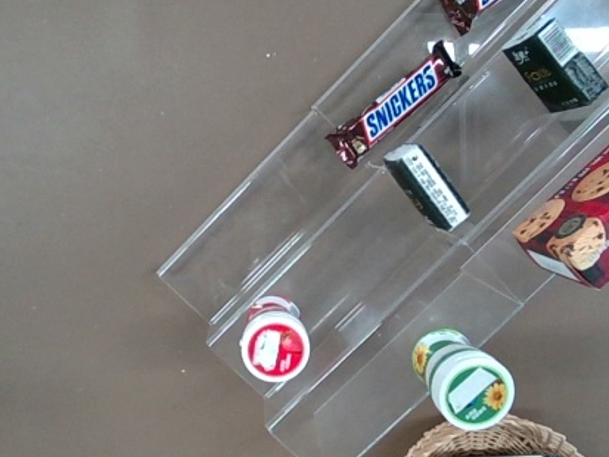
[INFO] the surface at x=294, y=14 camera distance: 58.5 cm
[INFO] direct distance the surface at x=81, y=397–the surface at x=294, y=14: 45.1 cm
[INFO] the surface at x=510, y=454 distance from viewpoint: 60.6 cm
[INFO] spatial distance the surface at x=86, y=409 to the surface at x=59, y=239: 18.4 cm
[INFO] the surface at x=86, y=409 observed depth: 61.0 cm
